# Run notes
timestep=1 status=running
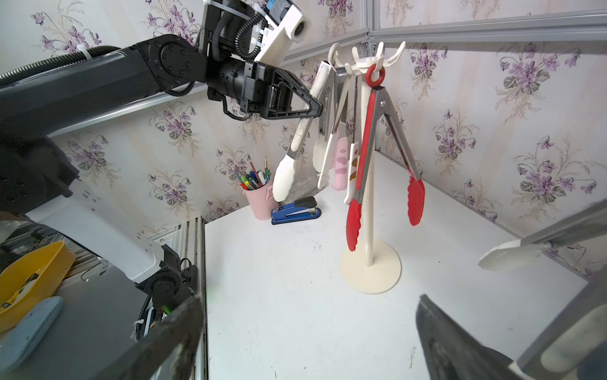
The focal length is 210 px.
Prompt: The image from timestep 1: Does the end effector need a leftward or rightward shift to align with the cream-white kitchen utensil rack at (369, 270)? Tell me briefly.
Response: Should be right.

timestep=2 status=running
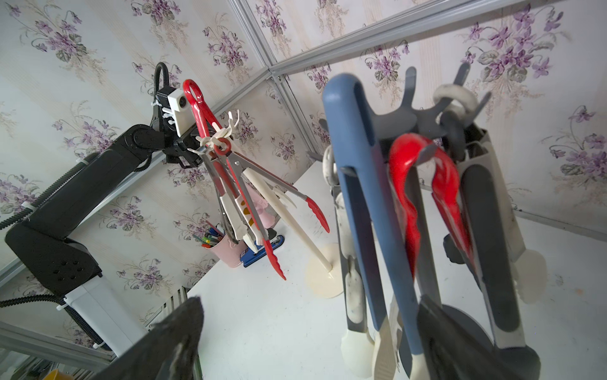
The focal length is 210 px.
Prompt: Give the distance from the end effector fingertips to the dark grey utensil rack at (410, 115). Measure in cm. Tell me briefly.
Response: Looks like 11.1 cm.

